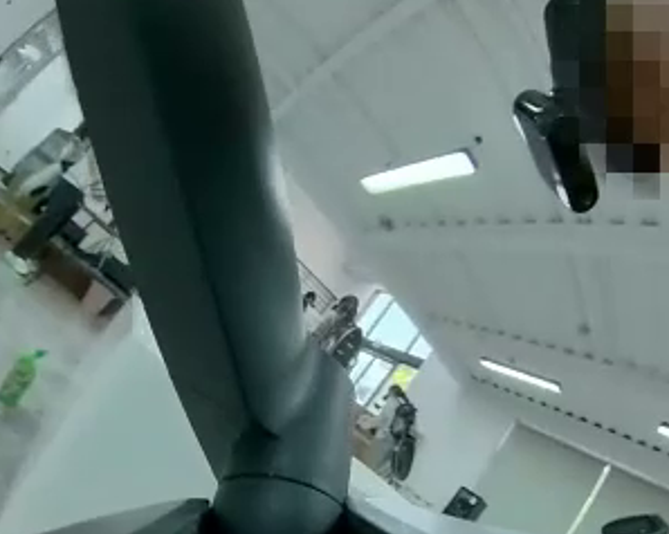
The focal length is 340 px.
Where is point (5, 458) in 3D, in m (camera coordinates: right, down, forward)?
(-0.880, 0.484, 0.559)

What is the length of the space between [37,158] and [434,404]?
7490 millimetres

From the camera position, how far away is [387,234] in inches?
171.79

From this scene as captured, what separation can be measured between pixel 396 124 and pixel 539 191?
1.329 metres

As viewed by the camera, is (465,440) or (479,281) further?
(465,440)

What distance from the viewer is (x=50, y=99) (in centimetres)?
437.9

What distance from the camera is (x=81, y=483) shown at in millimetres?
416

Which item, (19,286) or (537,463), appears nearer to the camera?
(19,286)

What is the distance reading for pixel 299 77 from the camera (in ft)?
10.708

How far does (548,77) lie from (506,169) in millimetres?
869

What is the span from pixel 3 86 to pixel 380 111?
5369 millimetres

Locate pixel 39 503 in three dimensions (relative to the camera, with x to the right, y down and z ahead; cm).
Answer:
(-53.7, 41.9, 38.1)

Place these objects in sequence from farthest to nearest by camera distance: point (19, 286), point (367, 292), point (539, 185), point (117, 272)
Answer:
point (367, 292) > point (117, 272) > point (539, 185) > point (19, 286)

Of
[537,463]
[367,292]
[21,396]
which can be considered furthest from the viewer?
[367,292]

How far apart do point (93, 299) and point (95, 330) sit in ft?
2.247

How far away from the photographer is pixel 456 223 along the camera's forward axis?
11.837ft

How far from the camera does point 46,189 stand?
2.237 m

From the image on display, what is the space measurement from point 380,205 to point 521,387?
4.007m

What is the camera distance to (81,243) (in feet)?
10.563

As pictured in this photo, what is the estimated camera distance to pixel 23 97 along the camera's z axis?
3.879m

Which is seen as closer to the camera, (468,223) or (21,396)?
(21,396)

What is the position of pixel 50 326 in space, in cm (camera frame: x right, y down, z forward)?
(-178.2, 30.8, 168.2)

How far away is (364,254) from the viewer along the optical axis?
191.59 inches
